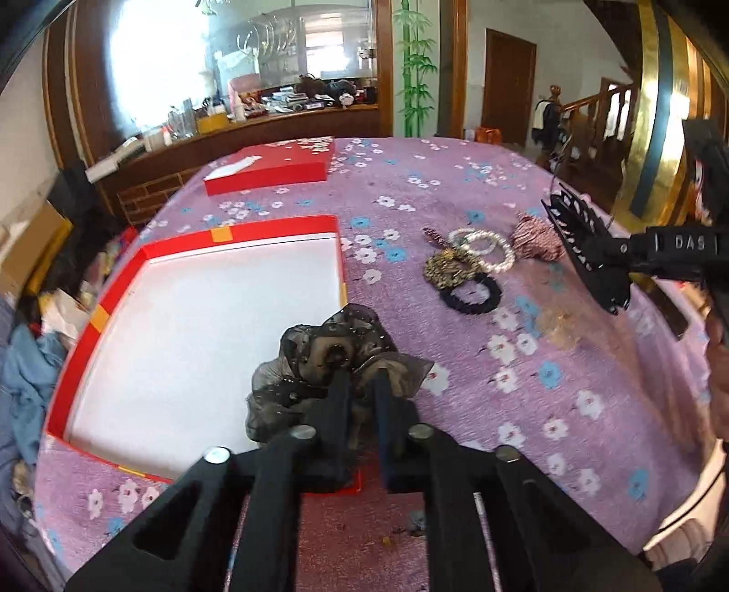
- I want to know how far the open red box at column 269, row 228 is from the camera. Use cm. Round it.
= 30
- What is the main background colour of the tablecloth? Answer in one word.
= Purple
- Which one is deeper in the image, the dark brown gauzy scrunchie at column 328, row 360 or point column 186, row 198?
= point column 186, row 198
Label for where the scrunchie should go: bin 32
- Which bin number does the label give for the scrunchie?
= The label says the scrunchie should go in bin 32.
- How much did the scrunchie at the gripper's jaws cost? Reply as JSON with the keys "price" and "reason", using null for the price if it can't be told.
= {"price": null, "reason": "The photo does not show what the scrunchie cost."}
- Which lies at the greater depth: point column 137, row 279 or point column 244, row 334?
= point column 137, row 279
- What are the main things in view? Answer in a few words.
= Table, floral tablecloth, box, scrunchies, hair ties, black grippers
- what depth is point column 371, row 219 at
Use cm. Round it.
= 35
